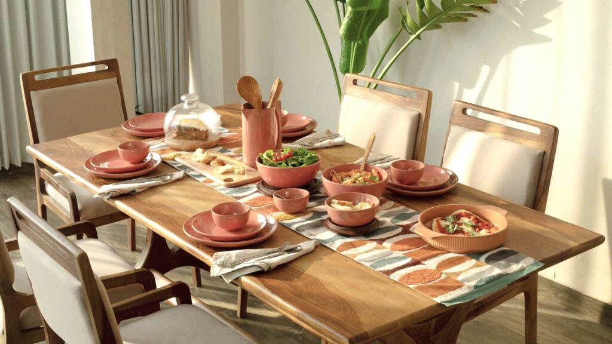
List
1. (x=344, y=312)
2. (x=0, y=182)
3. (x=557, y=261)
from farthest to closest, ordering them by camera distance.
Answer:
(x=0, y=182)
(x=557, y=261)
(x=344, y=312)

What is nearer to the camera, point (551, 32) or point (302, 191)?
point (302, 191)

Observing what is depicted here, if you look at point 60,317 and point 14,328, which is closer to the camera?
point 60,317

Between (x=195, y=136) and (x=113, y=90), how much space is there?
0.85 metres

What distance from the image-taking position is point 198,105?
8.14 ft

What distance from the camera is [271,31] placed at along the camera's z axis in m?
4.45

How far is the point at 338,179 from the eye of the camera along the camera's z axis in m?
1.94

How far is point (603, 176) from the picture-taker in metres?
2.72

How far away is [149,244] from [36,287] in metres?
0.73

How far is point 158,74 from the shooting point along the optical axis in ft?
16.4

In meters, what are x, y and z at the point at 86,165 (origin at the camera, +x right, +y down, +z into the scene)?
(-0.71, -0.02, 2.20)

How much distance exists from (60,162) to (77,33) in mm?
2219

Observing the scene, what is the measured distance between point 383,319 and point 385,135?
1409mm

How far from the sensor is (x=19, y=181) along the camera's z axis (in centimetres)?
418

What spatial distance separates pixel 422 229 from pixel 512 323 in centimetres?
131

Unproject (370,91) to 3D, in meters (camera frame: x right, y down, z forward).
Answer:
(0.26, -0.33, 2.77)

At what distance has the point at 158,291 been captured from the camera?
172cm

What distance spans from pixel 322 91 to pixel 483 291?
9.13 ft

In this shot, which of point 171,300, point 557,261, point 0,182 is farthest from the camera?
point 0,182

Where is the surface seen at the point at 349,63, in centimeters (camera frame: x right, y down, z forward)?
(23, -56, 348)

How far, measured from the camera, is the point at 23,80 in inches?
110

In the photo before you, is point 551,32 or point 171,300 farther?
point 551,32

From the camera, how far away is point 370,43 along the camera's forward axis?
3727 millimetres
